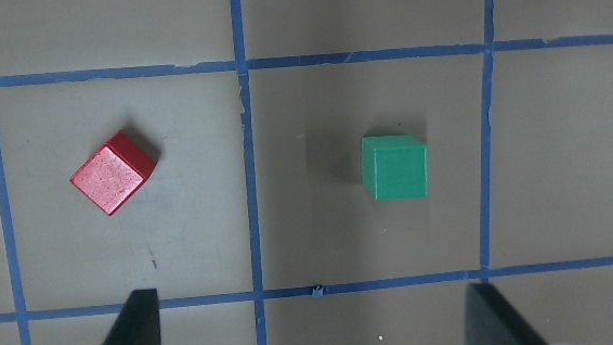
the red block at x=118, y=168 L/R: Left
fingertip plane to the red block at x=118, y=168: 27.7 cm
